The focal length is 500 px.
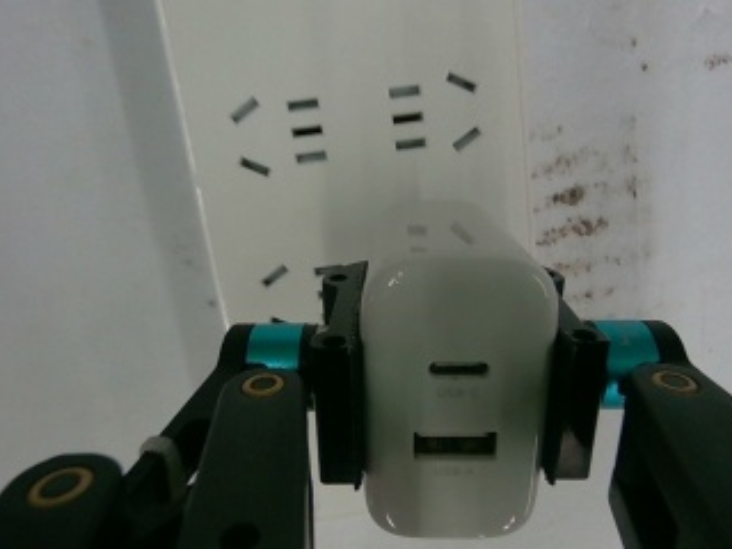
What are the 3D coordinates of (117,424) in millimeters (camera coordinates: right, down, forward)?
(-84, 51, 172)

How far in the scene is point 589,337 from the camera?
3.08 inches

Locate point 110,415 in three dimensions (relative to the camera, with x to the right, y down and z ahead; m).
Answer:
(-0.086, 0.048, 0.171)

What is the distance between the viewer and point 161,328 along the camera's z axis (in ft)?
0.54

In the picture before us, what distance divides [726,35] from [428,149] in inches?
4.13

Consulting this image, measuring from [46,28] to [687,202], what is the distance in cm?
20.1

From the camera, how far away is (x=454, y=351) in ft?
0.25

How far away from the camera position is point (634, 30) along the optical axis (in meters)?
0.15

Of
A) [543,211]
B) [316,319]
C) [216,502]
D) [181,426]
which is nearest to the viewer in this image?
[216,502]

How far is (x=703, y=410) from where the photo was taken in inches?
2.47

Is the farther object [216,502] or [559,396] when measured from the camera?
[559,396]

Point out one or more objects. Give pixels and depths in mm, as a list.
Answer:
- white USB charger (460, 401): 80 mm

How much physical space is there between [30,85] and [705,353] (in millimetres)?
233

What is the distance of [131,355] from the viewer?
0.546 feet

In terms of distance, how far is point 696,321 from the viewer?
6.56 inches

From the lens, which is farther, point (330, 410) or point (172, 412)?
point (172, 412)

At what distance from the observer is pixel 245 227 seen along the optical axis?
0.424ft

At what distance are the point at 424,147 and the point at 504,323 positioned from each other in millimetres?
64
